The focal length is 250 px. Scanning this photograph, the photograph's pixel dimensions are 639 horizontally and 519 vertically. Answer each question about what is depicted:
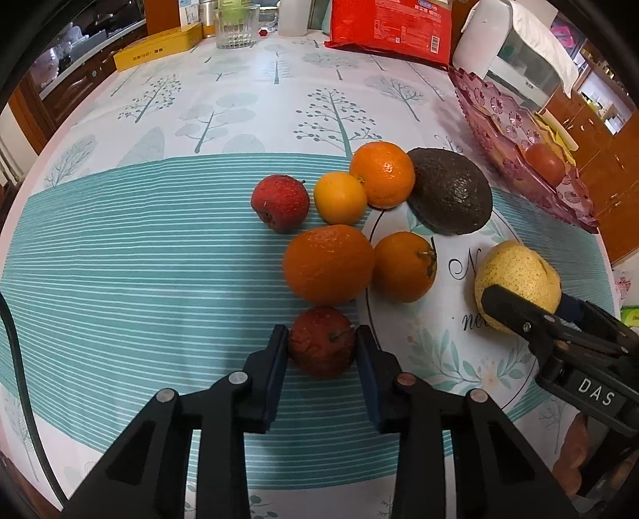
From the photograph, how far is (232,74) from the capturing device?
0.227 metres

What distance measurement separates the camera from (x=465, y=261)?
0.541 ft

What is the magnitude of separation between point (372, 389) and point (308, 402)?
0.054 meters

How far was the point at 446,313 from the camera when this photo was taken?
14.6 cm

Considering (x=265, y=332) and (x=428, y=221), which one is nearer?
(x=265, y=332)

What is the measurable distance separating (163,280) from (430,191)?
174 millimetres

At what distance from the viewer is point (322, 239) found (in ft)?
0.356

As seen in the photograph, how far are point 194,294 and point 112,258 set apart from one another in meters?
0.075

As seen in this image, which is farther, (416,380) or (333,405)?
(333,405)

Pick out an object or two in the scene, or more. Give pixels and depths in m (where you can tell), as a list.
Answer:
- dark avocado (449,191): 0.131 m
- largest (329,263): 0.106 m
- yellow box (159,46)
- white appliance (519,52)
- glass tumbler (236,24)
- small red fruit (321,347): 0.103 m

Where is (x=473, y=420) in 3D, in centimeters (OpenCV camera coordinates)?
(4.8, 4.6, 5.3)

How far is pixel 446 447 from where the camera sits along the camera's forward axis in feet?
0.373

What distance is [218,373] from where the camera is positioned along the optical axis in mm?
116

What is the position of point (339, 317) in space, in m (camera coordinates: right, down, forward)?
(0.010, 0.022, 0.113)

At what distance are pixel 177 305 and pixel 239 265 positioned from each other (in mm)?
45

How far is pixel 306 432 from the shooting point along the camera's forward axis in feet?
0.363

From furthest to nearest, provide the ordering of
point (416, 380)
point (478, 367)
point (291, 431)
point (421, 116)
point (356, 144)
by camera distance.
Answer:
1. point (421, 116)
2. point (356, 144)
3. point (478, 367)
4. point (291, 431)
5. point (416, 380)

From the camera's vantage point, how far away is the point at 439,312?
0.146 m
